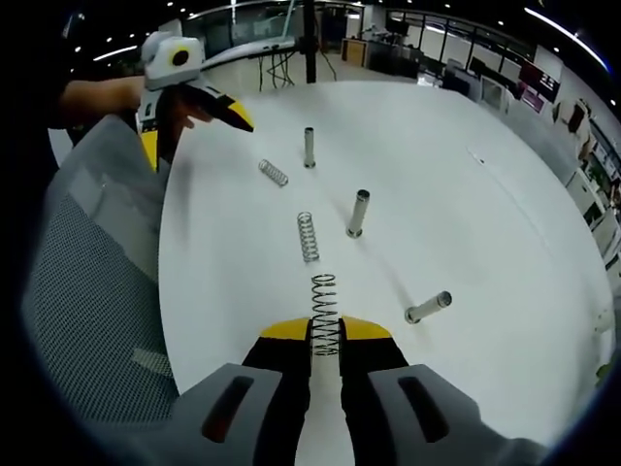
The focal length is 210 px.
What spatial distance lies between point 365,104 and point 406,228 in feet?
1.24

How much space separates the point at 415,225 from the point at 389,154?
14.1 cm

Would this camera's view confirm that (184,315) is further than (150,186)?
No

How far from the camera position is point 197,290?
172 mm

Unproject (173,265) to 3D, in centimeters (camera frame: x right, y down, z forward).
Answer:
(-16.4, 4.1, 18.6)

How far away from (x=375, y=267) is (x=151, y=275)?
26.6 centimetres

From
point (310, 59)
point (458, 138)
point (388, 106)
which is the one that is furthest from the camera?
point (310, 59)

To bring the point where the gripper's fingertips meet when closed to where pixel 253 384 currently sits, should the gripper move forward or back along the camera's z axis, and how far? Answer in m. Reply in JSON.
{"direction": "back", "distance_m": 0.079}

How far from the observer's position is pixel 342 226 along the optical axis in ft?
0.72

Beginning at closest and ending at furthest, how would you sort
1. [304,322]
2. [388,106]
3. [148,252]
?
1. [304,322]
2. [148,252]
3. [388,106]

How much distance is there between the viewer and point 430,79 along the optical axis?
3414mm

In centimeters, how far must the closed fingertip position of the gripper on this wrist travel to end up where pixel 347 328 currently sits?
3.4

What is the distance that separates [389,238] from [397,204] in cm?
5.4

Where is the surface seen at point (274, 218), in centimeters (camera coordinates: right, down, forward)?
(-5.0, -1.2, 22.4)

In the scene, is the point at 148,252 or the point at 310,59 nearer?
the point at 148,252

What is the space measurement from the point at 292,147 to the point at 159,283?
0.27 m

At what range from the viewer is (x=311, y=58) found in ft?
1.75

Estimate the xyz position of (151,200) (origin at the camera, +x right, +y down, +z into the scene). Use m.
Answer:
(-0.261, -0.045, 0.239)

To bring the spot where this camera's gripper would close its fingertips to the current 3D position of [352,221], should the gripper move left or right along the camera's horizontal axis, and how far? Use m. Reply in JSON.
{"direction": "right", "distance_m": 0.028}

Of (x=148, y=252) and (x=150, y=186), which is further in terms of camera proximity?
(x=150, y=186)

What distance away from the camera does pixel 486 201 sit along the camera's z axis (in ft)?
0.82

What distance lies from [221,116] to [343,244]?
21.1 cm

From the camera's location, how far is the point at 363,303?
0.17 m

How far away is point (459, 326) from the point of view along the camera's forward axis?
0.15 metres

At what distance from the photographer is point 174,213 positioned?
0.751 feet

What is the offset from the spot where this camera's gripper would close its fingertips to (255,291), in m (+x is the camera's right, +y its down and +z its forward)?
(-0.062, -0.005, 0.050)

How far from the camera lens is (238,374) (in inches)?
2.01
